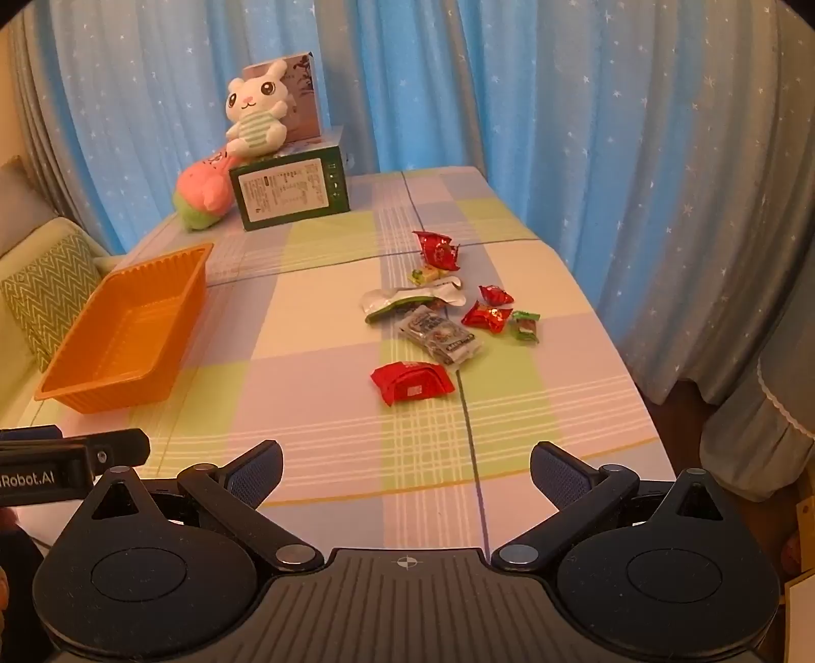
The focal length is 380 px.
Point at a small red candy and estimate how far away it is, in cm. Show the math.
Position in the image: (482, 316)
Opposite edges: (469, 311), (506, 322)
Size in pixels = √((506 − 469)² + (322 − 311)²) = 39 px
Actual size ≈ 4.1 cm
Distance = focal length × actual size / size in pixels = 380 × 4.1 / 39 = 39.9 cm
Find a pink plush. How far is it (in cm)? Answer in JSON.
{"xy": [205, 196], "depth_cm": 62.4}
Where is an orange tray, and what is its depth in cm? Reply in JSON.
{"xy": [120, 355], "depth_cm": 42.9}
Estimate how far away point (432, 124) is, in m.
0.83
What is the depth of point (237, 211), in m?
0.73
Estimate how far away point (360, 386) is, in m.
0.36
